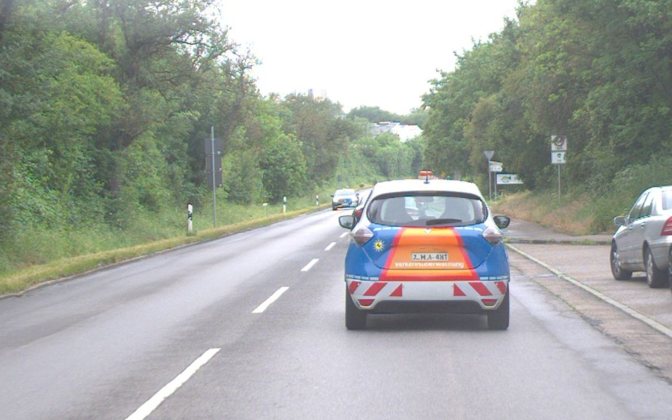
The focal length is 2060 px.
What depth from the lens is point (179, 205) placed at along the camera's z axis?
3070 inches

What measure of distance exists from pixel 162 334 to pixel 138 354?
250 cm

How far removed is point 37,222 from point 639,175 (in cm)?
1902

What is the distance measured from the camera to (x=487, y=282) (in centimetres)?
2010

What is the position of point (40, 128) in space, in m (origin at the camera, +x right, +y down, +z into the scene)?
(-6.62, -1.81, 46.54)

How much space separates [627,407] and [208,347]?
6.12 meters

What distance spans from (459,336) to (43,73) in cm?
2504

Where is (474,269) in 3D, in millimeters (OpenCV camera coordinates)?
(1347, 578, 20125)

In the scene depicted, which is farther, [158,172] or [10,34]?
[158,172]

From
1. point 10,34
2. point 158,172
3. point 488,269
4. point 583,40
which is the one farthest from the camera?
point 158,172

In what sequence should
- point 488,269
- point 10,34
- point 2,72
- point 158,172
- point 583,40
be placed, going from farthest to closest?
1. point 158,172
2. point 583,40
3. point 10,34
4. point 2,72
5. point 488,269

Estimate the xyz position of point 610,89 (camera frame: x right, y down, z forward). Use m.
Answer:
(7.65, -3.33, 57.29)

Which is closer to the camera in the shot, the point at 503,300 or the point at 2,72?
the point at 503,300

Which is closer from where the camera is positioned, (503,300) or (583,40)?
(503,300)

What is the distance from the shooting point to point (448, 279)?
20079mm

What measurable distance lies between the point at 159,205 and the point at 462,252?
56.2 m

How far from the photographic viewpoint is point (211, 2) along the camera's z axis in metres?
65.8

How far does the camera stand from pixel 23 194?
1772 inches

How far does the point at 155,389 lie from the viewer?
1552 cm

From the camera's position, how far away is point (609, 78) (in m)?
65.2

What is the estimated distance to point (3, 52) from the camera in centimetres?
4364

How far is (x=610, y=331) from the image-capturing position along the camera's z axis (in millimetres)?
21546

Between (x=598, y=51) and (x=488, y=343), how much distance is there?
41.2 m
